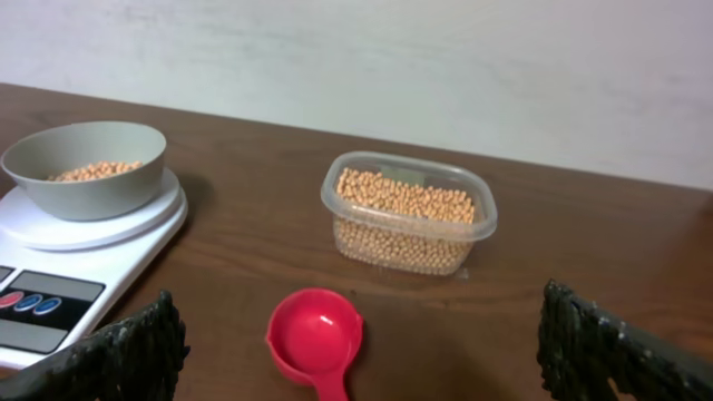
Measured from the fingertips, the scale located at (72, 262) is 29.2 cm away.
The bowl located at (68, 146) is located 37.1 cm from the end effector's fingertips.
Measured along the approach axis, the fingertips are short of the scoop by 12.5 cm.
The left-right offset of the scoop with respect to the end effector is 3.0 cm to the left.
